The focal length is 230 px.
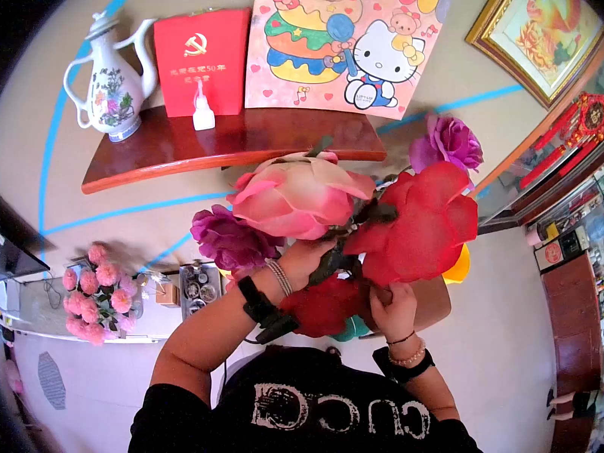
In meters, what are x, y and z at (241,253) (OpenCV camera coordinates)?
(-0.114, 0.049, 0.425)

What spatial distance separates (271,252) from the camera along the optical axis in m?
0.455

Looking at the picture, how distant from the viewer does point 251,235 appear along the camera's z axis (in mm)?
420

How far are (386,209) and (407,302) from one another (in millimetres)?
152

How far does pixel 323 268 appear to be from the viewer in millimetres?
376

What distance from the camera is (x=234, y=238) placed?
411mm

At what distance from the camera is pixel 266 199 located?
267 mm

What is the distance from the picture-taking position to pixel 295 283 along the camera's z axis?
33.0 cm

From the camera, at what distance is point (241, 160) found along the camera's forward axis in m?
0.342

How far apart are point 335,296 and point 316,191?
25.4 cm

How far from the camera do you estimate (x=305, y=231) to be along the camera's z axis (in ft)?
0.939

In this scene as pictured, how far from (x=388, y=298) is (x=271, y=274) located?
18.1cm

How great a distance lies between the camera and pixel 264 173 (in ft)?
0.933

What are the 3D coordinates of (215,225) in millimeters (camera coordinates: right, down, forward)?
(-160, -4, 407)

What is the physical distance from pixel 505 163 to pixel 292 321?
110.3 cm

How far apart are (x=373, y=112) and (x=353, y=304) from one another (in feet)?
1.263

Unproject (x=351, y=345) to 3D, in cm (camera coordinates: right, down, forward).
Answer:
(30.0, 73.5, 128.2)
